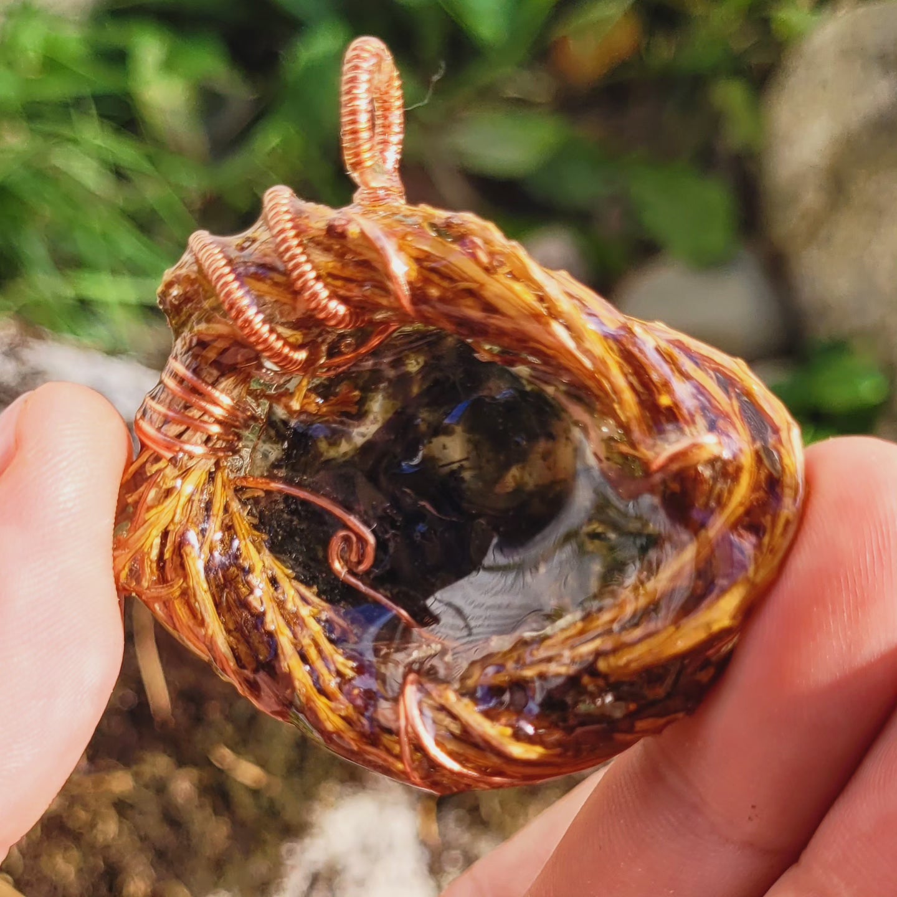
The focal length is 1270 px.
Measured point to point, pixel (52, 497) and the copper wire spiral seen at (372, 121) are 3.6cm apart.
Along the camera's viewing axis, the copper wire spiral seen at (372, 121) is 9.5cm out.
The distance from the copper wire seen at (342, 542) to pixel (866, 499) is 4.0cm.
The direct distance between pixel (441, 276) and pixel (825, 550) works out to 3.4cm.
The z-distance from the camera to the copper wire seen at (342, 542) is 9.9cm.
